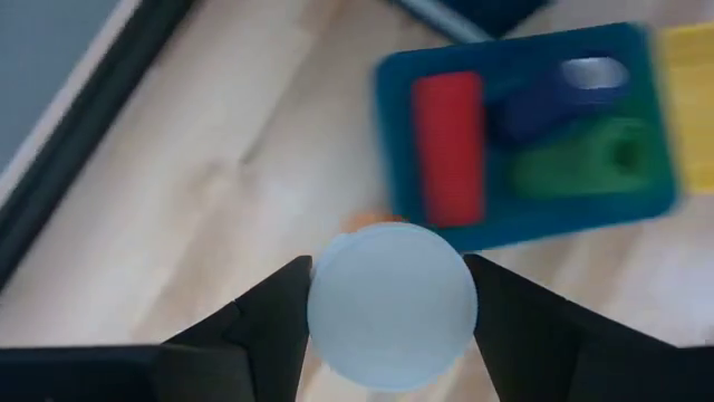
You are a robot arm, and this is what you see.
Q1. how long is the thing located at x=546, y=106
Use centimeters.
A1. 8.8 cm.

Q2. open gripper how much for the thing located at x=546, y=106 in centimeters?
A2. 3.0 cm.

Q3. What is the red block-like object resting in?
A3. The red object is in a teal tray.

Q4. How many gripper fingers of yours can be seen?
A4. Two of my gripper fingers can be seen.

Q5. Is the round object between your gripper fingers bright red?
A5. No, it's white.

